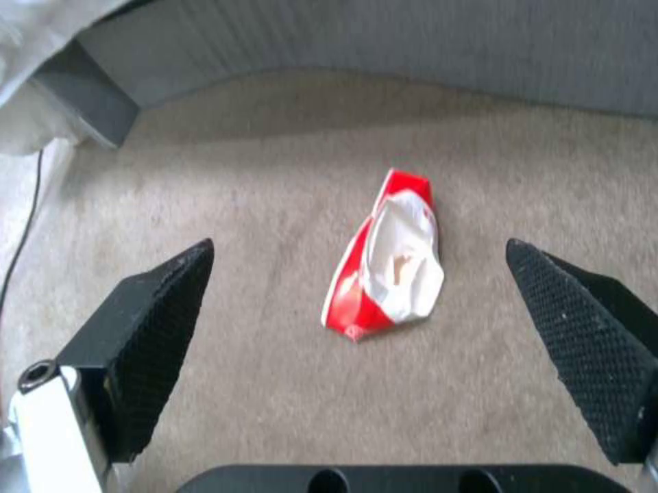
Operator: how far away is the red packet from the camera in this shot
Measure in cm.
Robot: 35.4 cm.
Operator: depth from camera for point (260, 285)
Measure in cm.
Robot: 46.0 cm.
